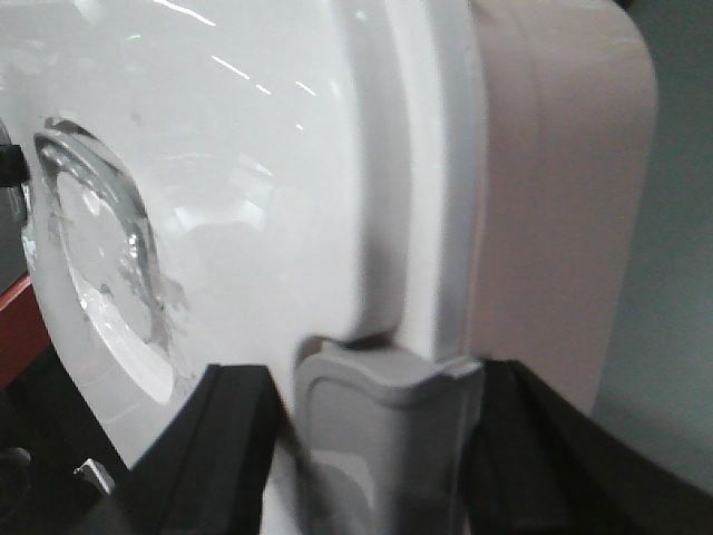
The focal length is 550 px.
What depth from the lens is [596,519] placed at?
0.070 metres

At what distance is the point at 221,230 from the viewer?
121 mm

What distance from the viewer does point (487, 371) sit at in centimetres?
9.9

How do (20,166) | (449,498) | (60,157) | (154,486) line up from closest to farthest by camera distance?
(154,486)
(449,498)
(60,157)
(20,166)

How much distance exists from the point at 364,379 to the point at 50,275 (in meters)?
0.267

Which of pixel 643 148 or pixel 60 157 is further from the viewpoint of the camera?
pixel 60 157

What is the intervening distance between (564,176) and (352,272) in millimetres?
44

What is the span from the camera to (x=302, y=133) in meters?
0.090

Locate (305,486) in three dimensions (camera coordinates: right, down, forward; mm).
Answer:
(-11, 50, 115)

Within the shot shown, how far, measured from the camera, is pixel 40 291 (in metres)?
0.333

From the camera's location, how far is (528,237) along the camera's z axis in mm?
102

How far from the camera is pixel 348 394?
92 millimetres

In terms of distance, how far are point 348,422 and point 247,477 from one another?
19 millimetres

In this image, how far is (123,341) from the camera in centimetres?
23.5

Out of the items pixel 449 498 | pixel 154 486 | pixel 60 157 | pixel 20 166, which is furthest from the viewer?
pixel 20 166

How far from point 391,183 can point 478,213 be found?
0.015 m

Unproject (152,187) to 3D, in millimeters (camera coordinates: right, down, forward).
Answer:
(-53, -16, 144)

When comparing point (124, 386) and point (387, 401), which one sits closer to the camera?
point (387, 401)

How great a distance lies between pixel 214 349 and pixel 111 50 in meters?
0.079

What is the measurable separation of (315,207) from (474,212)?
27 millimetres

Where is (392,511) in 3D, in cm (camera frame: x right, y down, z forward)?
(0.6, 4.6, 9.8)

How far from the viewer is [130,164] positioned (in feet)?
0.493

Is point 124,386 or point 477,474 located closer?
point 477,474
